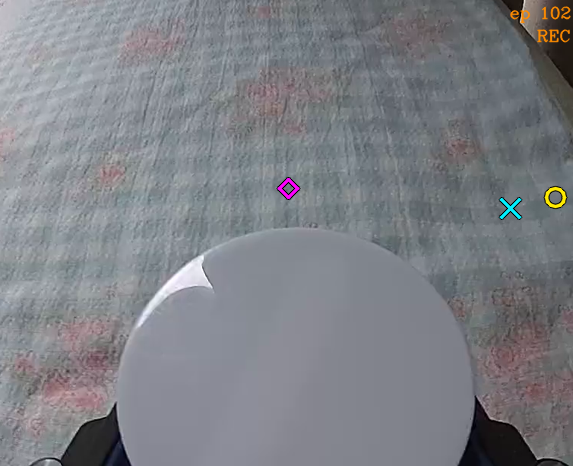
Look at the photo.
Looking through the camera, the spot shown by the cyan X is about 18 centimetres away.
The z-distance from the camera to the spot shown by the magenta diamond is 19 centimetres.
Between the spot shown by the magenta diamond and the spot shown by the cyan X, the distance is 9 centimetres.
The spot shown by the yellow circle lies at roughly 18 centimetres from the camera.
